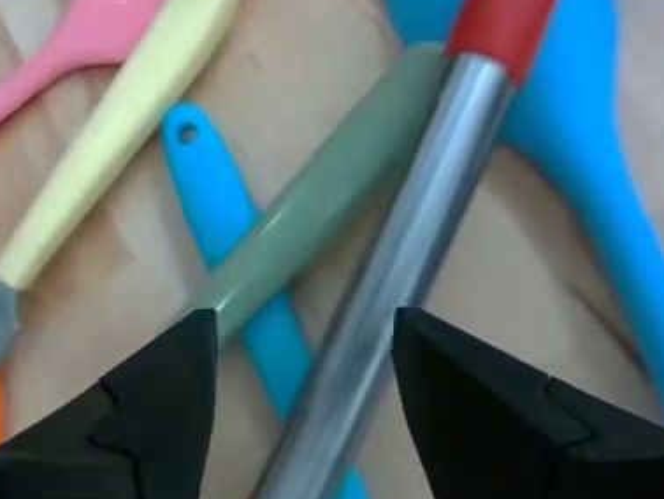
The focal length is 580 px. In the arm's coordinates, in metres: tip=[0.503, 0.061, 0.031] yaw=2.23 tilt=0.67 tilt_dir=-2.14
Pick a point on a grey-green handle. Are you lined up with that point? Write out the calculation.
Grey-green handle: at (362, 155)
Where the gripper would land if it went straight down: (330, 348)
Gap right in the image ~ 0.009 m
Gap up in the image ~ 0.045 m
Image right, in the arm's axes = (cos(yaw), sin(yaw)) = (cos(2.23), sin(2.23)) = (-0.612, 0.790)
Image up, in the arm's axes = (-sin(yaw), cos(yaw)) = (-0.790, -0.612)
Move = gap right * image right + gap up * image up = 0.009 * (-0.612, 0.790) + 0.045 * (-0.790, -0.612) = (-0.041, -0.020) m
New position = tip + move = (0.503, 0.061) + (-0.041, -0.020) = (0.462, 0.041) m
Distance to move = sqrt((-0.041)**2 + (-0.020)**2) = 0.046 m
Lined up (within 0.02 m)? 0.046 >= 0.02, so no
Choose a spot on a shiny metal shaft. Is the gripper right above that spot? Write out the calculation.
Shiny metal shaft: at (327, 426)
Where the gripper would land if it went straight down: (330, 348)
Gap right in the image ~ -0.001 m
Gap up in the image ~ -0.016 m
Image right, in the arm's axes = (cos(yaw), sin(yaw)) = (cos(2.23), sin(2.23)) = (-0.612, 0.790)
Image up, in the arm's axes = (-sin(yaw), cos(yaw)) = (-0.790, -0.612)
Move = gap right * image right + gap up * image up = -0.001 * (-0.612, 0.790) + (-0.016) * (-0.790, -0.612) = (0.013, 0.009) m
New position = tip + move = (0.503, 0.061) + (0.013, 0.009) = (0.516, 0.070) m
Distance to move = sqrt(0.013**2 + 0.009**2) = 0.016 m
Lined up (within 0.02 m)? 0.016 < 0.02, so yes
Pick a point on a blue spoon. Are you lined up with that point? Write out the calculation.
Blue spoon: at (561, 127)
Where the gripper would land if it went straight down: (330, 348)
Gap right in the image ~ 0.056 m
Gap up in the image ~ 0.055 m
Image right, in the arm's axes = (cos(yaw), sin(yaw)) = (cos(2.23), sin(2.23)) = (-0.612, 0.790)
Image up, in the arm's axes = (-sin(yaw), cos(yaw)) = (-0.790, -0.612)
Move = gap right * image right + gap up * image up = 0.056 * (-0.612, 0.790) + 0.055 * (-0.790, -0.612) = (-0.078, 0.011) m
New position = tip + move = (0.503, 0.061) + (-0.078, 0.011) = (0.425, 0.072) m
Distance to move = sqrt((-0.078)**2 + 0.011**2) = 0.079 m
Lined up (within 0.02 m)? 0.079 >= 0.02, so no
